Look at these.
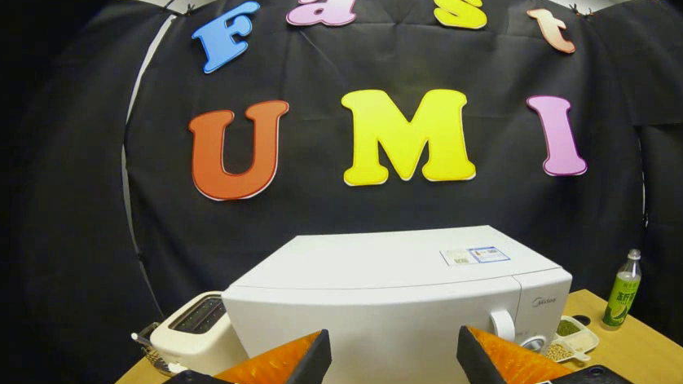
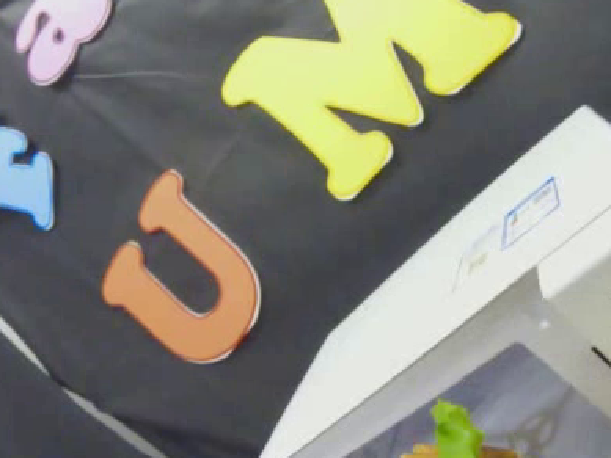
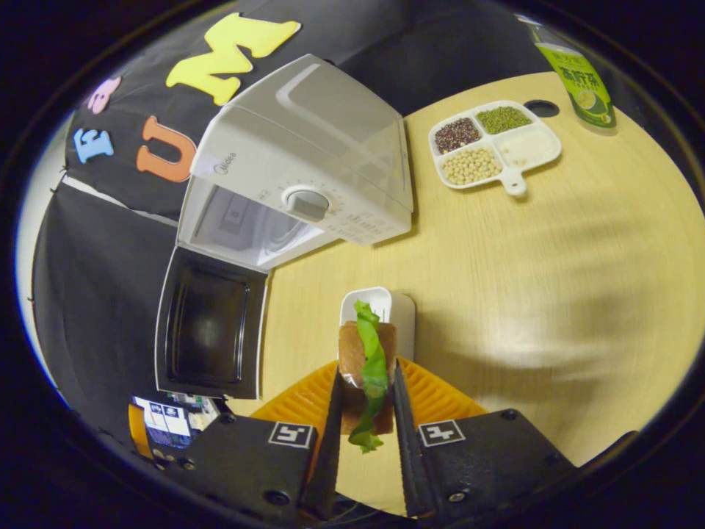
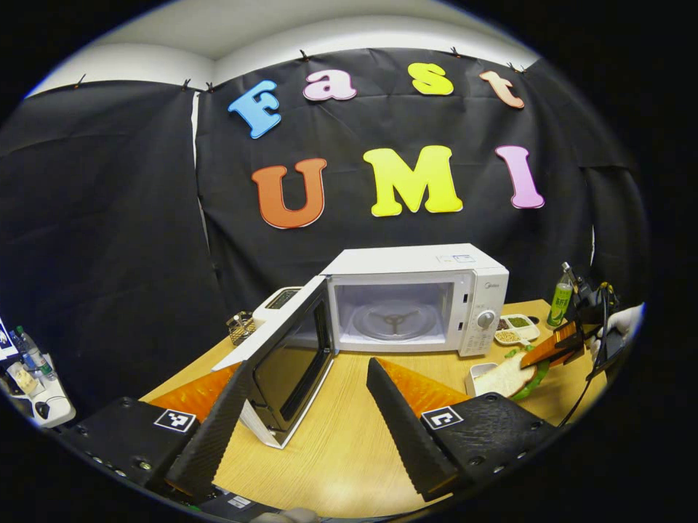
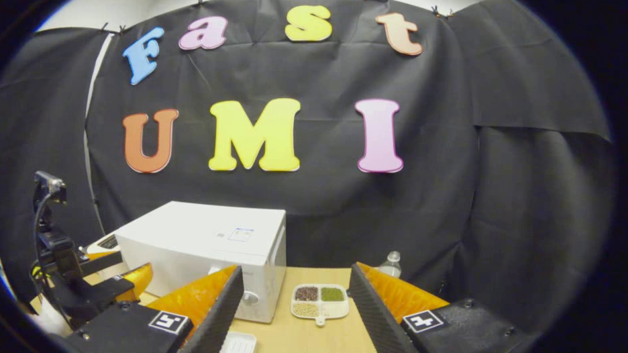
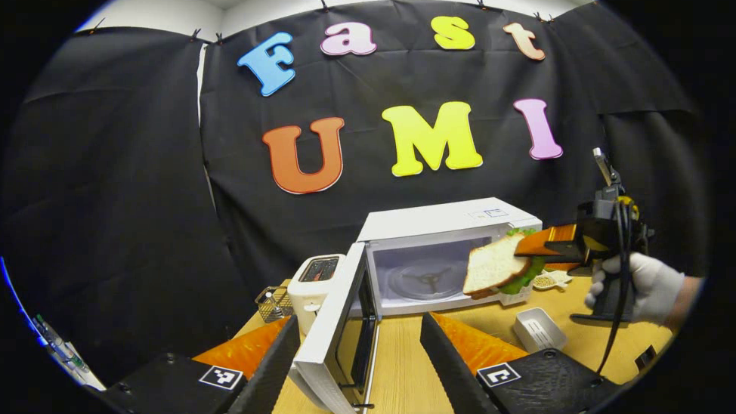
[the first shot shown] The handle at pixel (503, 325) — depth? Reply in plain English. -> Looking through the camera, the handle at pixel (503, 325) is about 178 mm away.
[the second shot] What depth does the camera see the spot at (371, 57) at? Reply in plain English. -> The spot at (371, 57) is at a depth of 640 mm.
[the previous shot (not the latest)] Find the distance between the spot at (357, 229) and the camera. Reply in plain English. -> The camera is separated from the spot at (357, 229) by 791 mm.
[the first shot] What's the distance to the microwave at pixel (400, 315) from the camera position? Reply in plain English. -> The photo places the microwave at pixel (400, 315) at a depth of 211 mm.
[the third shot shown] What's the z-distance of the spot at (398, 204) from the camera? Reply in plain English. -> From the lens, the spot at (398, 204) is about 242 mm away.
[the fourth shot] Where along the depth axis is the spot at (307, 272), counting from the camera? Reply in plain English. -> The range from the camera to the spot at (307, 272) is 857 mm.
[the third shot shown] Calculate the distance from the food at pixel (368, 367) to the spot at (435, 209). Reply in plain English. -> From the food at pixel (368, 367) to the spot at (435, 209) it is 226 mm.
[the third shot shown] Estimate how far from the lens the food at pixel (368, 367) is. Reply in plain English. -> By my estimate, the food at pixel (368, 367) is 118 mm from the camera.
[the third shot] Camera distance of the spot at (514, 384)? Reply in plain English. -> In camera coordinates, the spot at (514, 384) has a depth of 137 mm.
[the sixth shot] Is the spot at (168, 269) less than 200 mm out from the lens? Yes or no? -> no
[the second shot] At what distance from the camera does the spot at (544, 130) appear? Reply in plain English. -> Along the camera's viewing axis, the spot at (544, 130) is 567 mm out.
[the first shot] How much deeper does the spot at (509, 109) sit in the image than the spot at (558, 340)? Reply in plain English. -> Compared with the spot at (558, 340), the spot at (509, 109) is farther from the lens by 319 mm.
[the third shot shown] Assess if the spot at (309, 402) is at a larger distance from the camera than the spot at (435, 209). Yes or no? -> no
